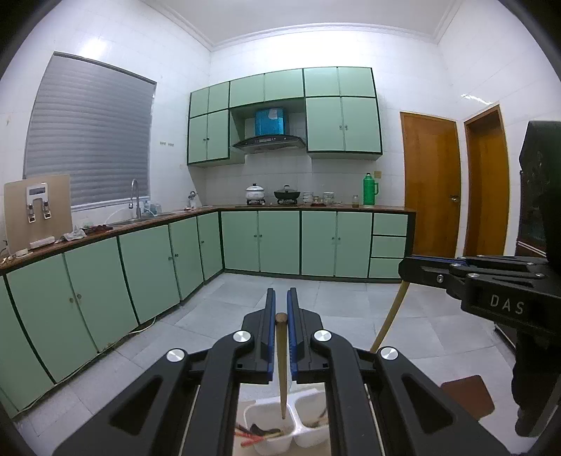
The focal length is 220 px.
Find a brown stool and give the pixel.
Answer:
[466, 394]

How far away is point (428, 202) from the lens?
219.7 centimetres

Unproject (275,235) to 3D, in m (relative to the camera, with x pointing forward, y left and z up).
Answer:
(2.278, 0.046, 0.038)

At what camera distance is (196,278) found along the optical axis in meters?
1.979

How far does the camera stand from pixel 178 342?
1.220 metres

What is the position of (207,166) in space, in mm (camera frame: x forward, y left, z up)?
(2769, 1023, 1012)

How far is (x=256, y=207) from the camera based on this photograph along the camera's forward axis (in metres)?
2.271

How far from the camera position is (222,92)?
2.148m

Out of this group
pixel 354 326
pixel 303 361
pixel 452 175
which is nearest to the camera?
pixel 303 361

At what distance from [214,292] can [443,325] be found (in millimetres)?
2079

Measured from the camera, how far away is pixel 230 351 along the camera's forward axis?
0.230ft

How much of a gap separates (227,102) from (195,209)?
4.463 ft

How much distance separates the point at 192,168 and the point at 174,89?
1.139m

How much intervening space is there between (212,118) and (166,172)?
2.874 feet

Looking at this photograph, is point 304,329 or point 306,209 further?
point 306,209

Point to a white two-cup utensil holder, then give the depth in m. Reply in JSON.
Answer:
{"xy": [270, 420], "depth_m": 0.257}

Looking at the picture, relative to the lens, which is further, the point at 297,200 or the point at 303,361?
the point at 297,200

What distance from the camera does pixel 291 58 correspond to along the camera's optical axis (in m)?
2.180

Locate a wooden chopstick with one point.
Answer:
(282, 364)

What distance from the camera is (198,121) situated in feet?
7.603
